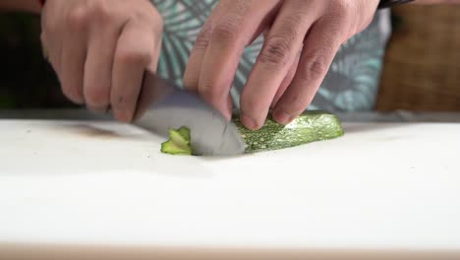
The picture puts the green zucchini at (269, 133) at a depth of 0.485 meters.
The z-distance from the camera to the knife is 0.486 meters.
